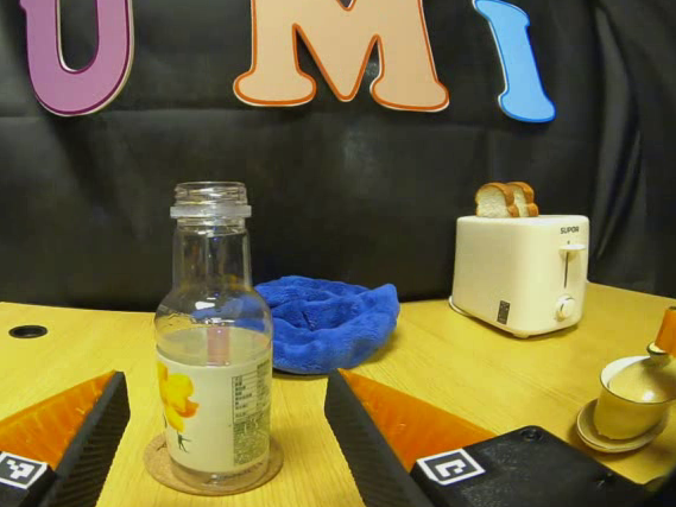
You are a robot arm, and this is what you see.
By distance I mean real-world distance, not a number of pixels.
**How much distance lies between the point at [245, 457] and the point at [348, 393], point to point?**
~89 mm

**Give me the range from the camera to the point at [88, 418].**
Maybe 96 mm.

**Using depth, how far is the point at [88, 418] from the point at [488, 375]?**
About 346 mm.

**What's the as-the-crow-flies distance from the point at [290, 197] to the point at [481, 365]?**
Straight line: 348 mm.

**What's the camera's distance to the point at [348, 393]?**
Looks like 141 mm.

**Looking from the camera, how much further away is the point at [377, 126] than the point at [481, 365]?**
It's 160 mm farther away.

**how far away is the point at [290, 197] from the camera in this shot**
It's 520 mm away.

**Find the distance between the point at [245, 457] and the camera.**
Close to 176 mm.

